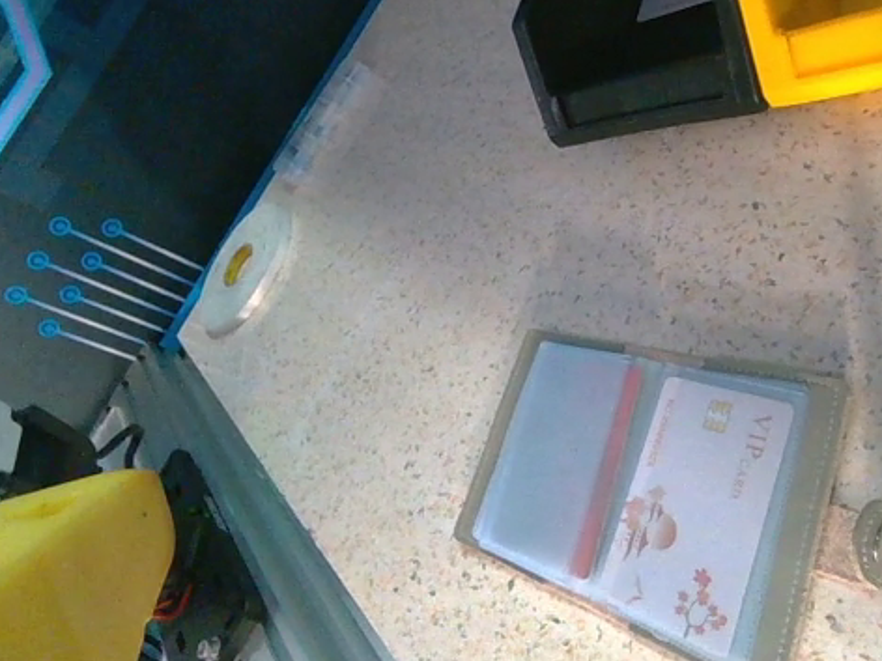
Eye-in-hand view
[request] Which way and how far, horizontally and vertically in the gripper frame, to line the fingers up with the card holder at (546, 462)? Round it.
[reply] 1 cm to the right, then 15 cm down
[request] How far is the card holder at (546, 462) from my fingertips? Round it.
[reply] approx. 23 cm
